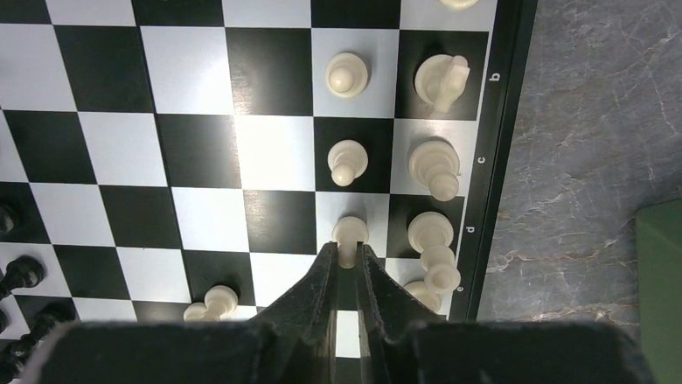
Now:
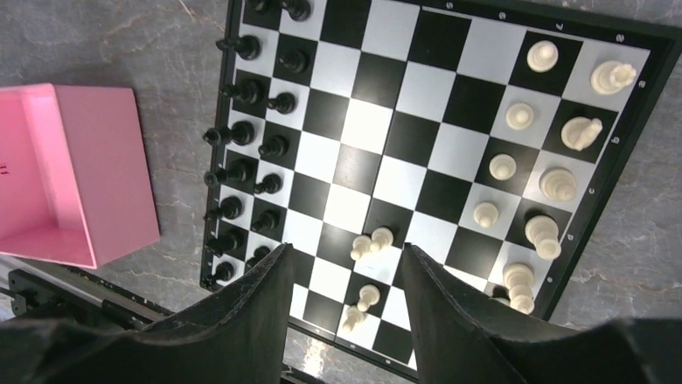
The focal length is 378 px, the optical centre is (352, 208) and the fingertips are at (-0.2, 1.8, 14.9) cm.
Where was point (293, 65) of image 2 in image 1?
out of view
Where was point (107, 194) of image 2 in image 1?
out of view
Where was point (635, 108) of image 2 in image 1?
[510, 20]
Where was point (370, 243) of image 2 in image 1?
[205, 314]
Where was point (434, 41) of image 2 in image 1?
out of view
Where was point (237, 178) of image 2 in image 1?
out of view
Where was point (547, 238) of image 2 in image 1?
[438, 246]
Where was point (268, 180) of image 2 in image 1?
[14, 271]
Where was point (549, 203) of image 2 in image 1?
[430, 194]
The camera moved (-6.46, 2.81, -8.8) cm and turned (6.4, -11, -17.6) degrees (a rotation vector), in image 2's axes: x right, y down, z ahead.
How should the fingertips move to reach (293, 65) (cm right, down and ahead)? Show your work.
Match in image 1: out of view, so can't triangulate
Depth by eye ≈ 26.0 cm
Right of the camera = (x - centre x) × depth / focal length = (293 - 352) × 26.0 / 378 = -4.1 cm
Down from the camera = (y - centre y) × depth / focal length = (65 - 208) × 26.0 / 378 = -9.8 cm
From the fingertips = (right, down, depth) - fingertips = (-4.1, -9.8, 26.0) - (-0.2, 1.8, 14.9) = (-3.9, -11.6, 11.1) cm
Between the fingers? no
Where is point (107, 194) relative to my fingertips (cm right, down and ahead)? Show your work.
Match in image 1: out of view, so can't triangulate
Depth by eye ≈ 31.9 cm
Right of the camera ≈ -20.9 cm
Down from the camera ≈ -1.2 cm
From the fingertips = (right, down, depth) - fingertips = (-20.9, -1.2, 31.9) - (-0.2, 1.8, 14.9) = (-20.7, -3.0, 17.0) cm
Between the fingers? no
